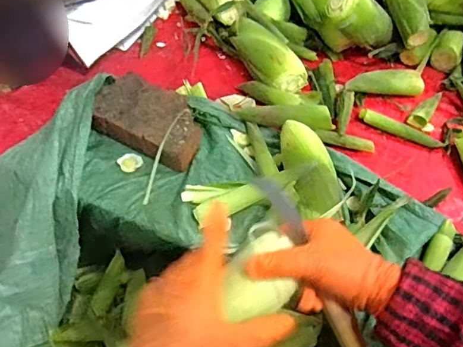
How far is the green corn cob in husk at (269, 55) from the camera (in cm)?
82.9
